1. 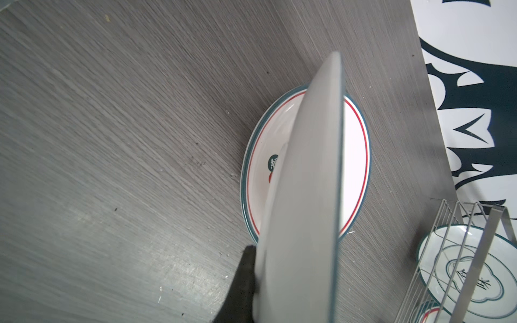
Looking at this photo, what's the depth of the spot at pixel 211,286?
21.1 cm
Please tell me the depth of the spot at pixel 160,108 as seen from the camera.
16.3 cm
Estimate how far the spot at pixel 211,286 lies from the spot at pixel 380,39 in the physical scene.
40.7 cm
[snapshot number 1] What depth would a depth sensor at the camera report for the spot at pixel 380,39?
28.6 cm
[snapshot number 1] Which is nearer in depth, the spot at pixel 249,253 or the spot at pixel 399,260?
the spot at pixel 249,253
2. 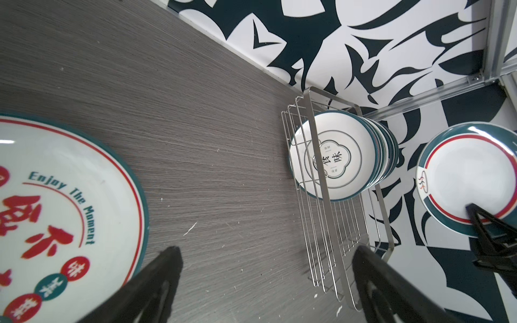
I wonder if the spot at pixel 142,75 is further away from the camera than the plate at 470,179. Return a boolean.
false
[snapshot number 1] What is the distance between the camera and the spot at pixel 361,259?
34.6 cm
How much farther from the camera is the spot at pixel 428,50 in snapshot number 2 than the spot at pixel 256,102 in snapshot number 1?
27.0 cm
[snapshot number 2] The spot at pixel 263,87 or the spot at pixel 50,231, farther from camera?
the spot at pixel 263,87
